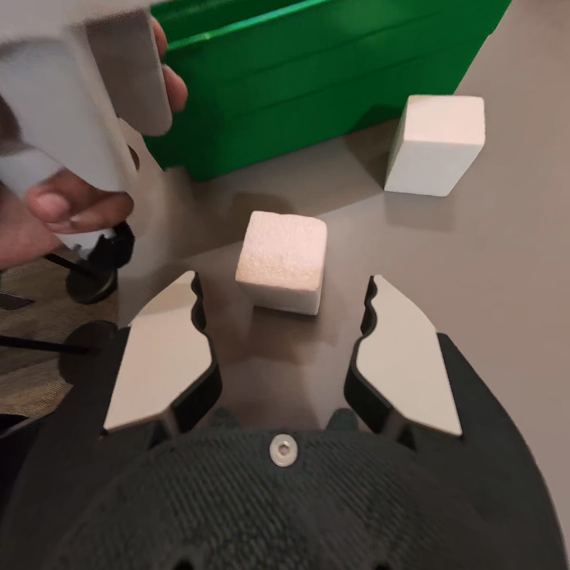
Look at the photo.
Please compute the straight-line distance between the bin seen at column 308, row 77 and the white cube seen at column 282, row 262. In centimetres, please. Number only.
=> 14.5
which is deeper the bin seen at column 308, row 77 or the white cube seen at column 282, row 262
=> bin
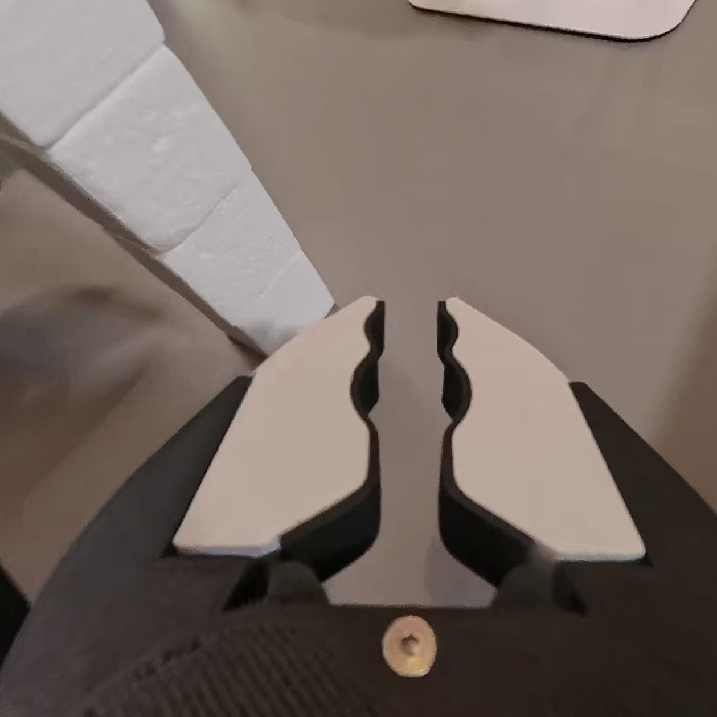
Please compute the straight-line distance between the point at column 177, row 203 and the point at column 270, row 621. In centimetres, please. Number only.
=> 14.4
which is deeper the point at column 53, row 422 or the point at column 107, row 271
=> point at column 107, row 271
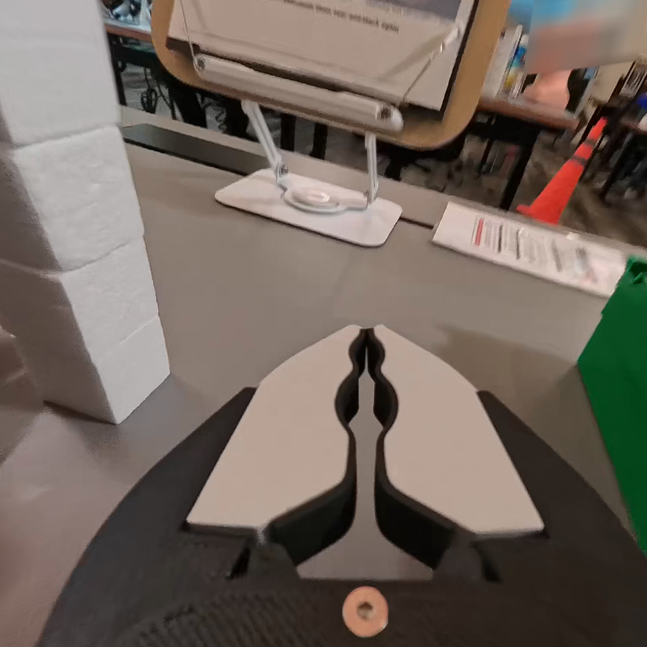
Please compute the straight-line distance between the foam blocks seen at column 44, row 174 and the point at column 66, row 122. In centimetres, please. Number only.
=> 2.0
which is deeper the point at column 331, row 24 or the point at column 196, row 116
=> point at column 196, row 116
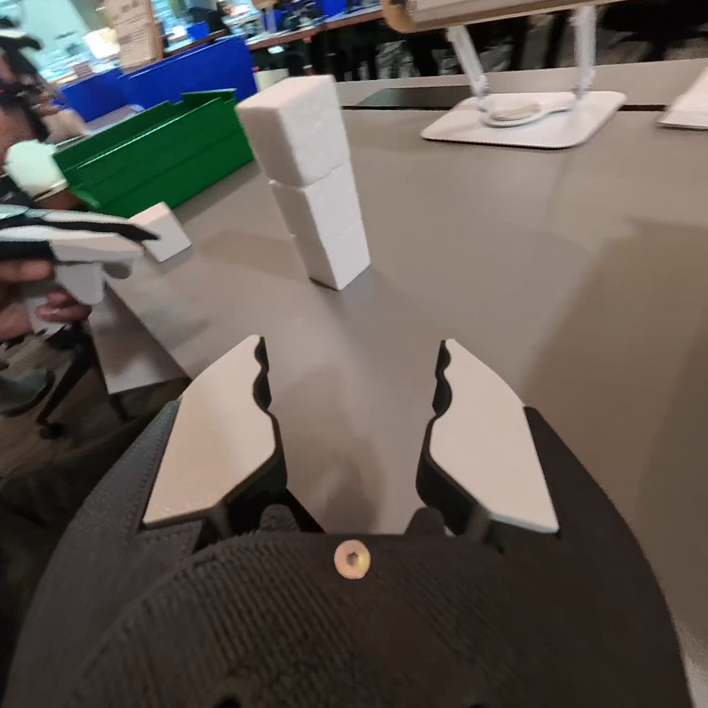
Please compute the straight-line distance between the point at column 249, row 377 and the point at column 477, row 535. In centimetres, please. Number only.
=> 7.7
which is deeper the point at column 211, row 541 or the point at column 249, row 377
=> point at column 249, row 377
